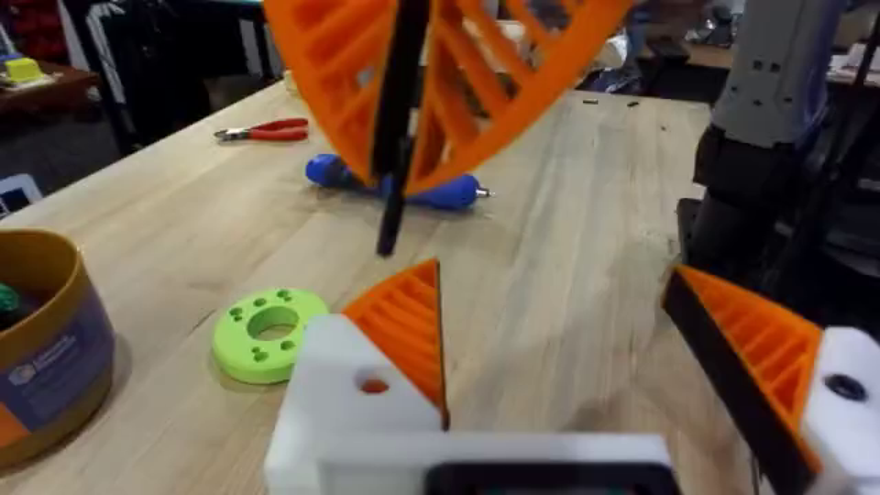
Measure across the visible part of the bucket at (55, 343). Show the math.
Real size ≈ 13.7 cm
Edges: (57, 234), (57, 444)
Size in pixels = 444 - 234 = 210 px
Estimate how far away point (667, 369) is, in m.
0.38
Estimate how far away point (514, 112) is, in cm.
11.8
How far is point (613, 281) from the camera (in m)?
0.46
